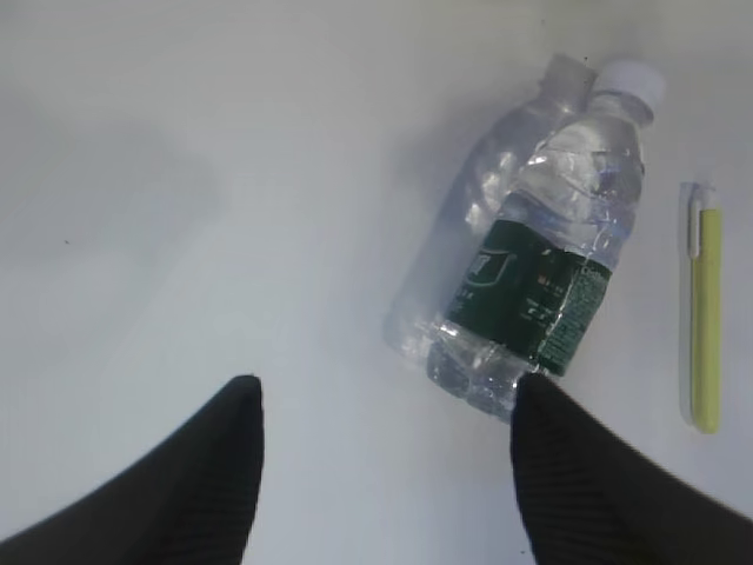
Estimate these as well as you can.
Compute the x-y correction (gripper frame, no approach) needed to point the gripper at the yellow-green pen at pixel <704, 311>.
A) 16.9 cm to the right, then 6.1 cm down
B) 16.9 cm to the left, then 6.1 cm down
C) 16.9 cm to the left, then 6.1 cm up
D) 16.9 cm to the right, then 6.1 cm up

A) 16.9 cm to the right, then 6.1 cm down

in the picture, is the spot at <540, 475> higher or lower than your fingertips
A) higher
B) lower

B) lower

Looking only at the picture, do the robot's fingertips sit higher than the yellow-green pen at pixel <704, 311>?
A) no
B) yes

A) no

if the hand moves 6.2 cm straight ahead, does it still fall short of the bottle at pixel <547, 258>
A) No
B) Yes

B) Yes

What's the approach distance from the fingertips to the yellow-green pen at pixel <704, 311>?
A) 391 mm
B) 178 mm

B) 178 mm

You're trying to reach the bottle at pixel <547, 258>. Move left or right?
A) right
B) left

A) right

